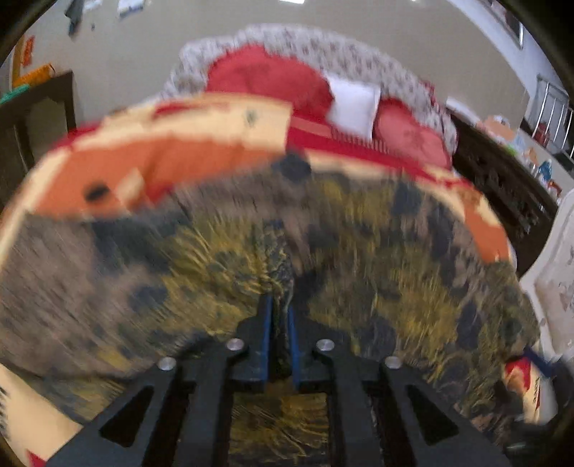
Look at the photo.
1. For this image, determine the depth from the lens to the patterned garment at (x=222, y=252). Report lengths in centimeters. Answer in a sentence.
The patterned garment at (x=222, y=252) is at a depth of 14.3 centimeters.
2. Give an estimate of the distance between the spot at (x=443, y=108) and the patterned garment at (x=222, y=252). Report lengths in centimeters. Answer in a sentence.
The straight-line distance between the spot at (x=443, y=108) and the patterned garment at (x=222, y=252) is 130.2 centimeters.
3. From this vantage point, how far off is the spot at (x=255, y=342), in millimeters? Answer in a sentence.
From where the picture was taken, the spot at (x=255, y=342) is about 73 millimeters away.
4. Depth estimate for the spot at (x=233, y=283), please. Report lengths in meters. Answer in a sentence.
The range from the camera to the spot at (x=233, y=283) is 0.134 meters.
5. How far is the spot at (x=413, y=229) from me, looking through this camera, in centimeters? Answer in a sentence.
The range from the camera to the spot at (x=413, y=229) is 20.1 centimeters.
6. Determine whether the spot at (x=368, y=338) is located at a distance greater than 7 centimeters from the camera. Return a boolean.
true
